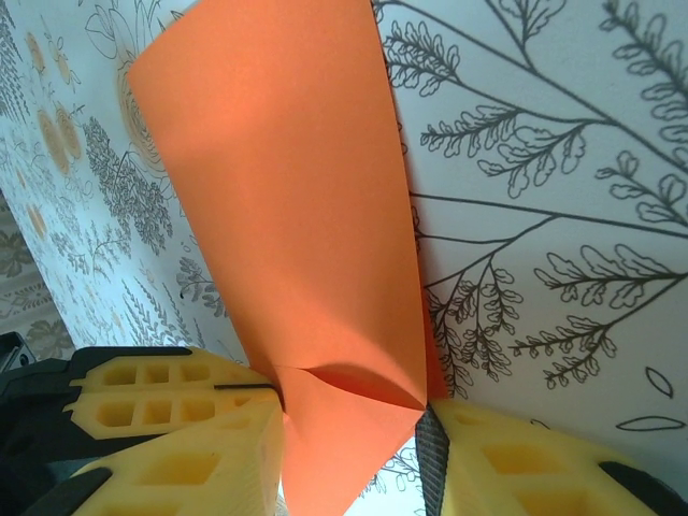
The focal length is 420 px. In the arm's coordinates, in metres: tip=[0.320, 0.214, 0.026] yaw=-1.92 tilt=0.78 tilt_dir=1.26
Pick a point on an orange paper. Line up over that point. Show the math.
Orange paper: at (263, 96)
Going straight down, the gripper lands at: (389, 386)
Error right in the picture ≈ -0.037 m
Error up in the picture ≈ 0.064 m
Picture right, in the arm's axes = (cos(yaw), sin(yaw)) = (cos(-1.92), sin(-1.92)) = (-0.342, -0.940)
Picture up, in the arm's axes = (-sin(yaw), cos(yaw)) = (0.940, -0.342)
Move = error right × picture right + error up × picture up = -0.037 × (-0.342, -0.940) + 0.064 × (0.940, -0.342) = (0.073, 0.013) m
Target = tip + move = (0.320, 0.214) + (0.073, 0.013) = (0.393, 0.227) m
Distance to move = √(0.073² + 0.013²) = 0.074 m
Already lined up (within 0.02 m)? 0.074 ≥ 0.02, so no
